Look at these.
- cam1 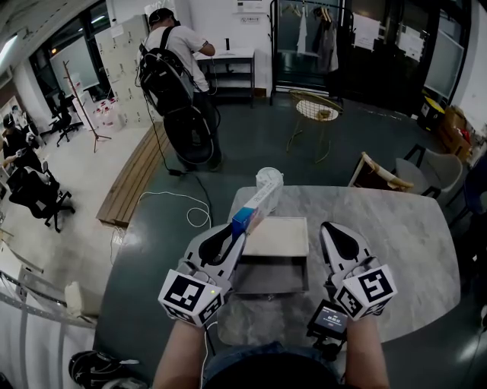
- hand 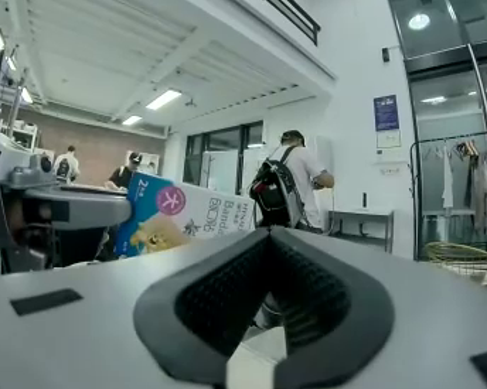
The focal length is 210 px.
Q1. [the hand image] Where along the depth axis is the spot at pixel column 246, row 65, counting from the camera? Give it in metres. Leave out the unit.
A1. 2.55

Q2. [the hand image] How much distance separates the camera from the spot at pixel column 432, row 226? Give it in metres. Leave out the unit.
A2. 2.07

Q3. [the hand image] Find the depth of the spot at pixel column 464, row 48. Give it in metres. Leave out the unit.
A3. 1.39

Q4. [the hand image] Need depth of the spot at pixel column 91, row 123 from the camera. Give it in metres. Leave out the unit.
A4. 4.82

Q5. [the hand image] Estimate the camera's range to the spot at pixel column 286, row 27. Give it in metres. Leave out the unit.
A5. 1.80

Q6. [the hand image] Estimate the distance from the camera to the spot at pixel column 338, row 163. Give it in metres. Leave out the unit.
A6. 2.66

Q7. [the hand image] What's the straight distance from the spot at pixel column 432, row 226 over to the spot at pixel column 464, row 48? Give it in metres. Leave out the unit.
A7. 2.32

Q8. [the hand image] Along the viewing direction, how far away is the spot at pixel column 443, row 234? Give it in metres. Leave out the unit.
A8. 1.98

